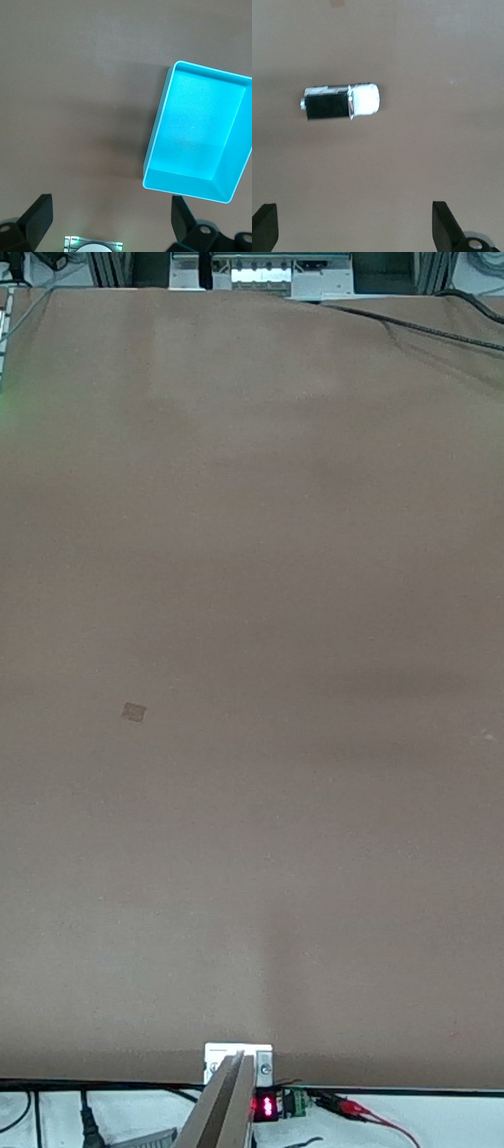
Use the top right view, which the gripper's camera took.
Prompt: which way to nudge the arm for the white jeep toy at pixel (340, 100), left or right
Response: left

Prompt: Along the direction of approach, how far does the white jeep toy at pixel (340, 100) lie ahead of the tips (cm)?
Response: 27.2

